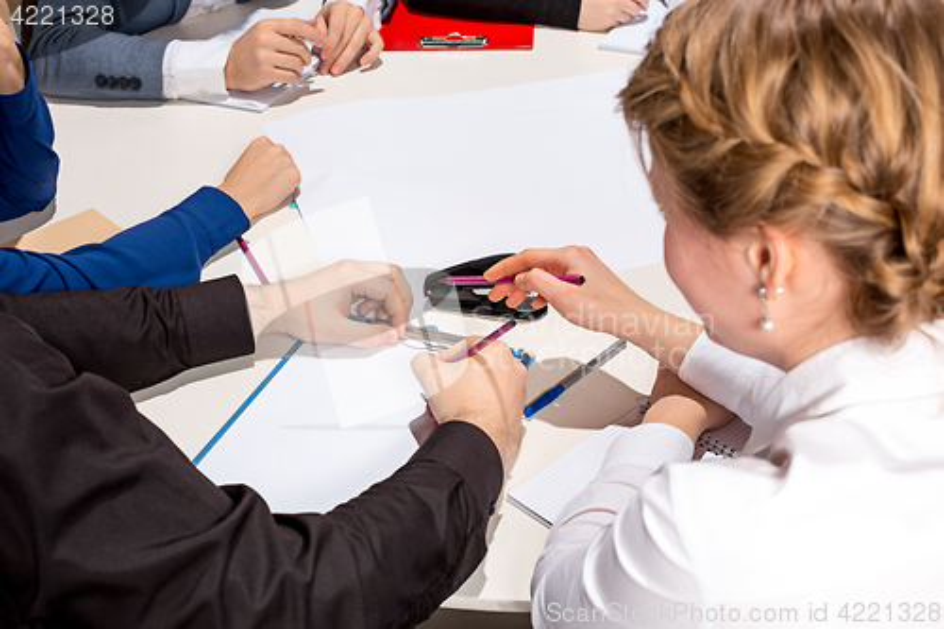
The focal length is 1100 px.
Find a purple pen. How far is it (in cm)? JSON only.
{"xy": [503, 280], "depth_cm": 112.3}
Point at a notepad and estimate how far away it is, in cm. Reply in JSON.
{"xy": [563, 478], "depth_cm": 99.7}
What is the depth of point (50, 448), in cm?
80.6
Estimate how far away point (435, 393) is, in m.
1.05
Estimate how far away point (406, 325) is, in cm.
113.1
